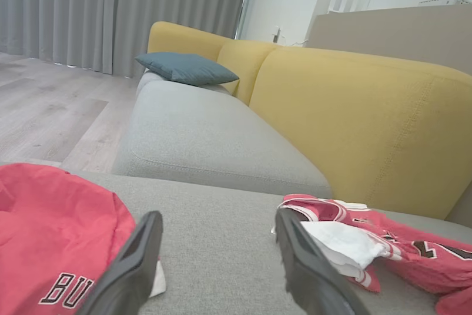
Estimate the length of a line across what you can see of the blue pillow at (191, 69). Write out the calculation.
Physical size ≈ 66.0 cm
Edges: (135, 57), (237, 79)
Size in the image = √((237 - 135)² + (79 - 57)²) = 104 px
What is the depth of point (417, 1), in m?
1.302
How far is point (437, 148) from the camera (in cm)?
65.9
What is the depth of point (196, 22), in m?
3.304
